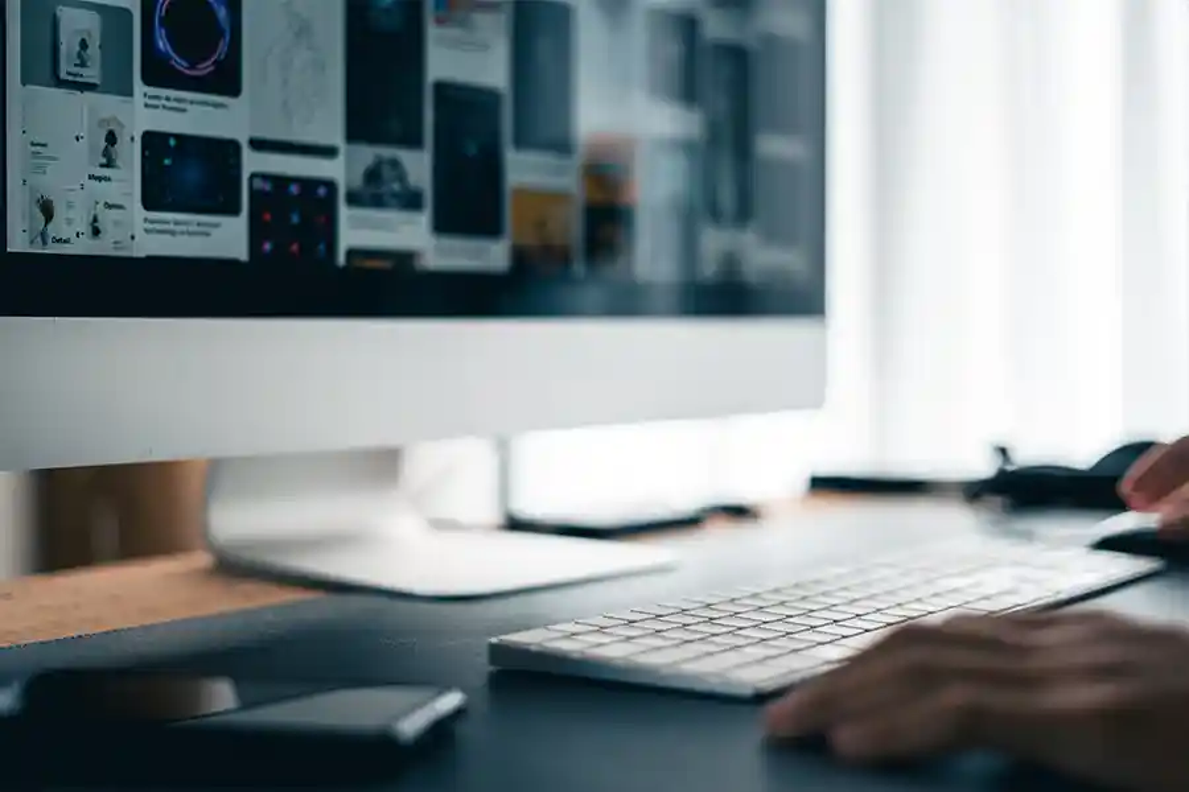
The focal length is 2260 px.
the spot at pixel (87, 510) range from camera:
139.2cm
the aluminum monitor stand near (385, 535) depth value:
114.1cm
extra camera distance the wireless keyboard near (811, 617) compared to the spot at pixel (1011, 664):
13.4cm
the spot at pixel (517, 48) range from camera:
110.4cm
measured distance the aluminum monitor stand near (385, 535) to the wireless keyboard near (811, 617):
32.5cm
